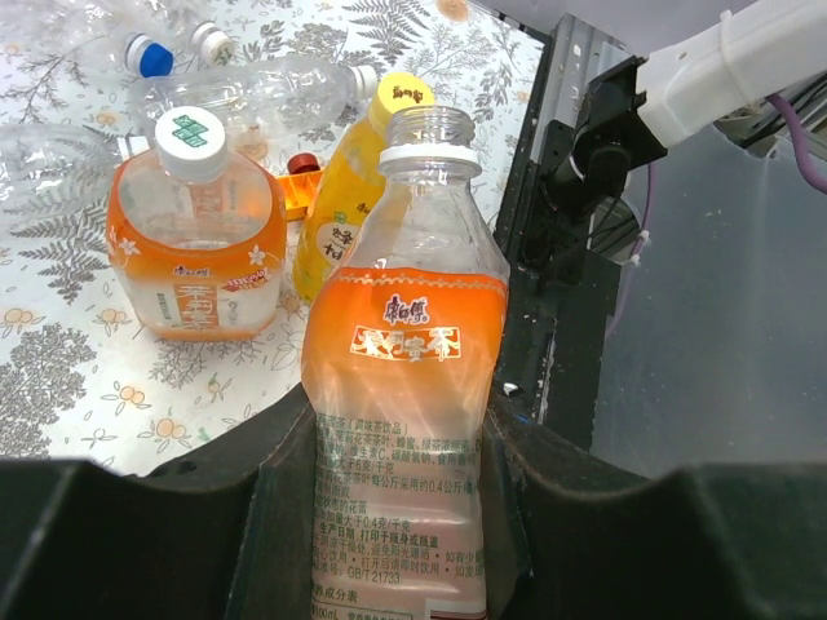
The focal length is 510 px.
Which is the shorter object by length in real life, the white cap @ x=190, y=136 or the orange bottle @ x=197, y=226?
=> white cap
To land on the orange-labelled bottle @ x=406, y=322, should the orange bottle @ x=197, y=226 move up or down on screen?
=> down
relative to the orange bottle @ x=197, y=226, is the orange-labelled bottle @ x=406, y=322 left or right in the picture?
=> right
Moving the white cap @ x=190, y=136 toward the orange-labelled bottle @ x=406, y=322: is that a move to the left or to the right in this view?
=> right
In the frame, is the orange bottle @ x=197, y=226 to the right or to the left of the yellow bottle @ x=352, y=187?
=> left
